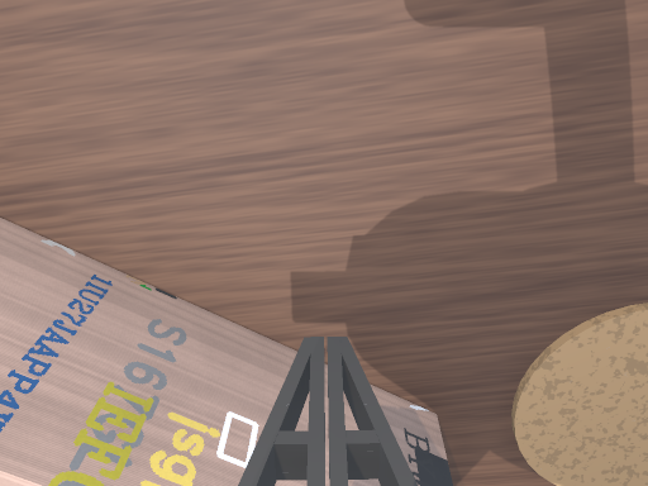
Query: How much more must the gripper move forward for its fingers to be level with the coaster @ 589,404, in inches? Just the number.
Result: 2.2
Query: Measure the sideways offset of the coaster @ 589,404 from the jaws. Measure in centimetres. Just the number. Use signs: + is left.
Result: -10.4
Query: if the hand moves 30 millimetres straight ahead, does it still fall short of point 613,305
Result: Yes.
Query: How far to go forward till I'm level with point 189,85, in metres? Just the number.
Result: 0.068
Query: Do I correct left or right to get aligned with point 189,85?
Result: left
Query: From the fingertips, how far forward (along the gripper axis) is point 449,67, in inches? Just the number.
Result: 2.6
